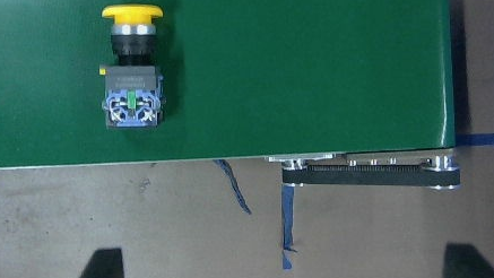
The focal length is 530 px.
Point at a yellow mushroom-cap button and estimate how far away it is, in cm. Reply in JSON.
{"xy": [132, 15], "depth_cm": 34.9}
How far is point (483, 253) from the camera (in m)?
0.43
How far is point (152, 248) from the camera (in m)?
0.43
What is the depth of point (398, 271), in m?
0.43
